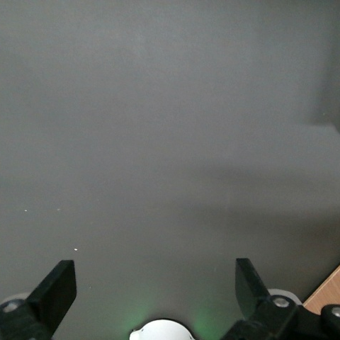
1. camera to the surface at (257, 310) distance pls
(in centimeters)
10 cm
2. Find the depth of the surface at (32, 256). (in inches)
27 in
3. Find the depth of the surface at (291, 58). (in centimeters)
50 cm
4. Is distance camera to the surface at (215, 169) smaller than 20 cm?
no
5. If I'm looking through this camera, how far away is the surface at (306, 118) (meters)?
0.52 m
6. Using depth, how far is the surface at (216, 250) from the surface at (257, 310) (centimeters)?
55 cm
